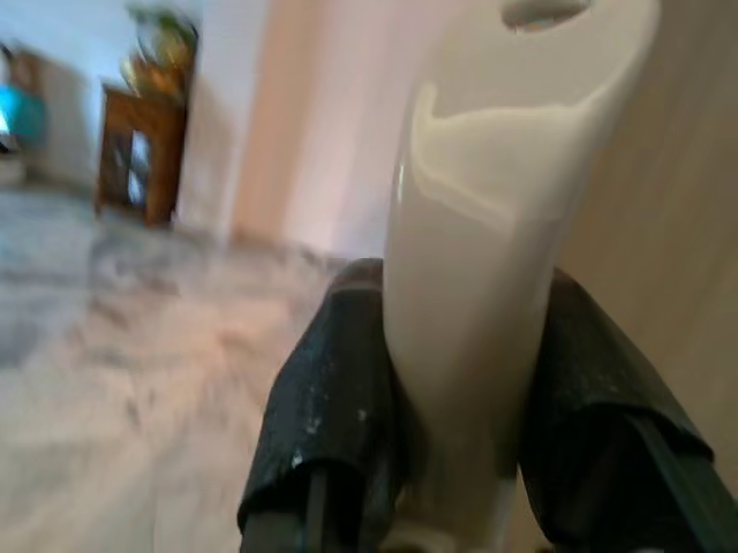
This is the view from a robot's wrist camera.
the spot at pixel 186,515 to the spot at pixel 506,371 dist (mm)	1110
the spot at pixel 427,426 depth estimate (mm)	63
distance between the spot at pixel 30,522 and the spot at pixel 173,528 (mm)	252
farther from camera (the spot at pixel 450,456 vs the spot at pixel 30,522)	spot at pixel 30,522
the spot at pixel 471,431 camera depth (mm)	63
